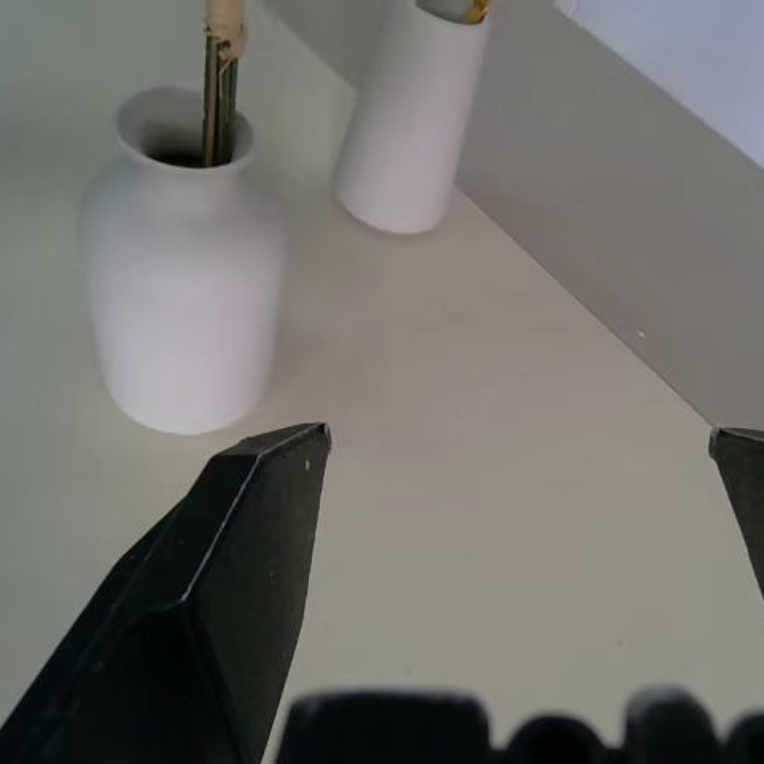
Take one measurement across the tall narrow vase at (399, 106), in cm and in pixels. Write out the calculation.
Physical span ≈ 7.2 cm
Edge pixels: (359, 97), (467, 123)
Span in the image = √((467 - 359)² + (123 - 97)²) = 111 px
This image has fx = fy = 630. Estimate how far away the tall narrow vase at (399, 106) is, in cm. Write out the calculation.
Depth = focal length · physical span / span in the image = 630 · 7.2 / 111 = 40.9 cm
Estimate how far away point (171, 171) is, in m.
0.21
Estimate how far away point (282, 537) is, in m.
0.08
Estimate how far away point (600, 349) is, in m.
0.47
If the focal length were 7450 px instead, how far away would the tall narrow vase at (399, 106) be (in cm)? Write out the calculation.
Depth = focal length · physical span / span in the image = 7450 · 7.2 / 111 = 483.2 cm
